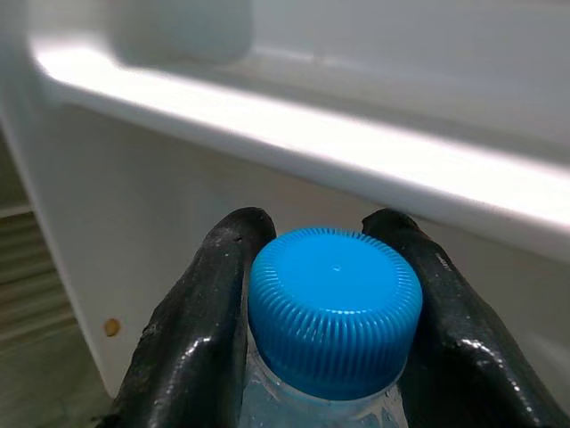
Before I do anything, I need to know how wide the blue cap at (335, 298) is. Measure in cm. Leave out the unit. 2.9
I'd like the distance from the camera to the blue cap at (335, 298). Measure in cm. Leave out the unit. 6.1
